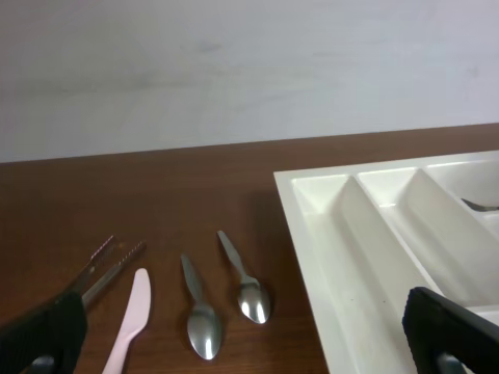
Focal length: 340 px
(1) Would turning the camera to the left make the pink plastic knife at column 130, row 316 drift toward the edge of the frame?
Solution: no
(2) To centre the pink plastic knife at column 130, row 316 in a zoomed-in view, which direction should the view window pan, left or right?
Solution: left
